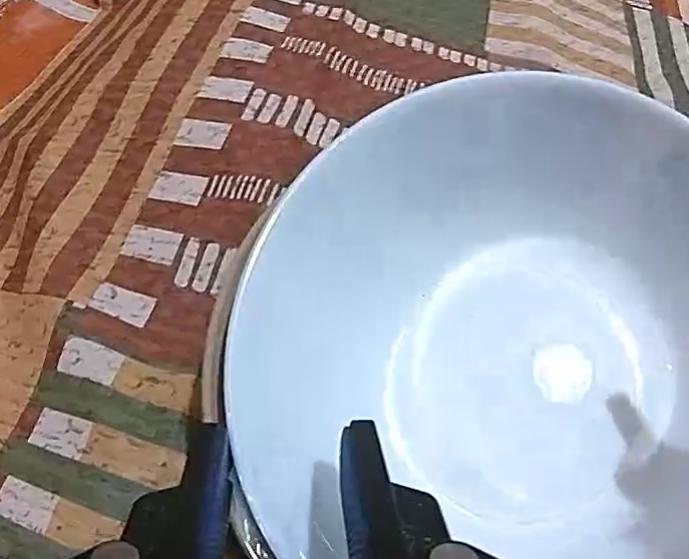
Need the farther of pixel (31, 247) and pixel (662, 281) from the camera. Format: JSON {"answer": "pixel (31, 247)"}
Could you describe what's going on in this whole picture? A shiny, pale bowl is seen from above, with a bright light reflected inside it and a shadow falling across its lower right. Two dark gripper fingers reach in from the bottom edge, one on either side of the bowl's rim. Around it is a boldly patterned fabric-like surface in rust, tan, green and white.
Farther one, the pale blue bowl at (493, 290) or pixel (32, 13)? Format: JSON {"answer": "pixel (32, 13)"}
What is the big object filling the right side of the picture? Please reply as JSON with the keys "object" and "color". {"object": "bowl", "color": "white with a pale blue tint"}
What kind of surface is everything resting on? A colorful patterned cloth or rug
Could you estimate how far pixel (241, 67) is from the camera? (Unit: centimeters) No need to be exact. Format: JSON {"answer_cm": 24}
